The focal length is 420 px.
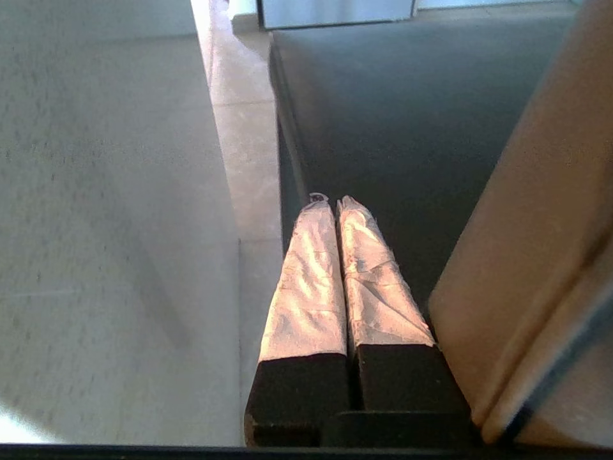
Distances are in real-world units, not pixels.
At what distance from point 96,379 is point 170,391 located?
0.16m

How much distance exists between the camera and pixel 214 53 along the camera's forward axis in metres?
1.64

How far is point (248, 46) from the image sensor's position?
1.70 metres

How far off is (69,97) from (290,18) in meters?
1.70

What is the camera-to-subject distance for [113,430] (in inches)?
9.37

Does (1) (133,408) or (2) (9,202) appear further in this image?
(1) (133,408)

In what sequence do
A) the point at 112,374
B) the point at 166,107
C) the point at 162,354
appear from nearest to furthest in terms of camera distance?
the point at 112,374 < the point at 162,354 < the point at 166,107

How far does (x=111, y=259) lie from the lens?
25.9 centimetres

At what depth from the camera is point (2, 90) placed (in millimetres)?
160

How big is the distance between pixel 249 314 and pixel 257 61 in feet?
3.67

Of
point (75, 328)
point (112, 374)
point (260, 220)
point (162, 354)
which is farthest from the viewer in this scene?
point (260, 220)

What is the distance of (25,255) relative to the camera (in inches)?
6.56

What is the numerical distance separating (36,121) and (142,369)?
0.19 meters

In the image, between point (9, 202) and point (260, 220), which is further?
point (260, 220)

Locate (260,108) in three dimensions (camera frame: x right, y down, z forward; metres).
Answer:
(-0.151, -0.404, 1.395)

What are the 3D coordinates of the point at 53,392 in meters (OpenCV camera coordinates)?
(-0.112, 0.072, 0.179)

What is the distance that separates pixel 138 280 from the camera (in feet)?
1.00

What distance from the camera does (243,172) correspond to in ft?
3.83

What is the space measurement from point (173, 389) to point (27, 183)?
0.26 m

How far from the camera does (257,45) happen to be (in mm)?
1716

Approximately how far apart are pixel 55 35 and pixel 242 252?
2.532 feet

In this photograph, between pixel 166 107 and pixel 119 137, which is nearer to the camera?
pixel 119 137

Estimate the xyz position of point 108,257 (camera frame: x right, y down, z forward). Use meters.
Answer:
(-0.122, 0.017, 0.254)
